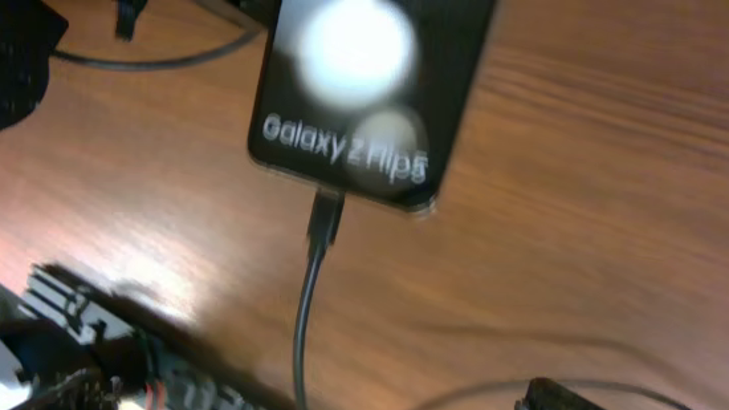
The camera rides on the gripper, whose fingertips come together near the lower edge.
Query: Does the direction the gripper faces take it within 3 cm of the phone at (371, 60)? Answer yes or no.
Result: no
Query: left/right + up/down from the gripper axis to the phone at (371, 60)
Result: 1.6 cm right and 6.6 cm up
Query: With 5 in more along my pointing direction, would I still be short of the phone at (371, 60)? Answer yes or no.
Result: no
